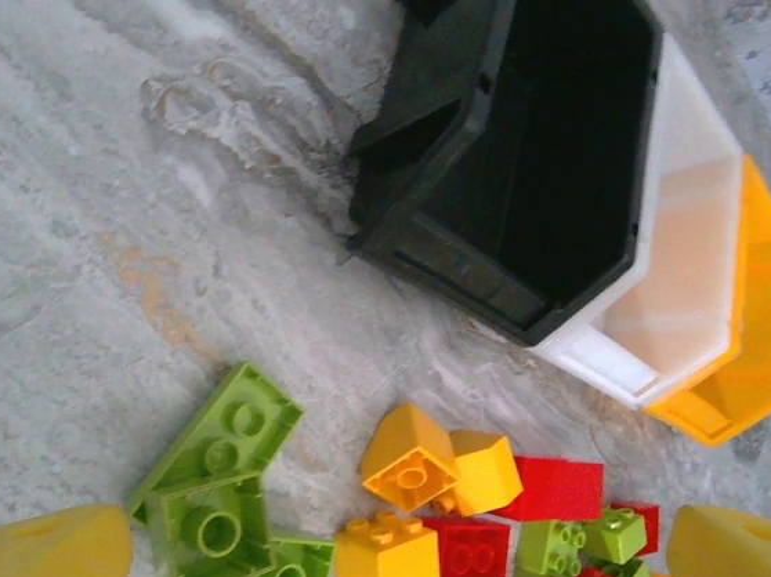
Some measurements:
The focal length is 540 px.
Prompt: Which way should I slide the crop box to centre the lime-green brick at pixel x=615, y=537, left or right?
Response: Right

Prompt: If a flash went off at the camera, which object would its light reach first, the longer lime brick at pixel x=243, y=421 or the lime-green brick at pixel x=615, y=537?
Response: The longer lime brick

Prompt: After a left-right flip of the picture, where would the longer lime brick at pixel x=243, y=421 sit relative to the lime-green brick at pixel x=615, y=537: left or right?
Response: Right

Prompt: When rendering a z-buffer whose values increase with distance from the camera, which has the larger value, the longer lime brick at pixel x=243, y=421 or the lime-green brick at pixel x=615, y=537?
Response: The lime-green brick

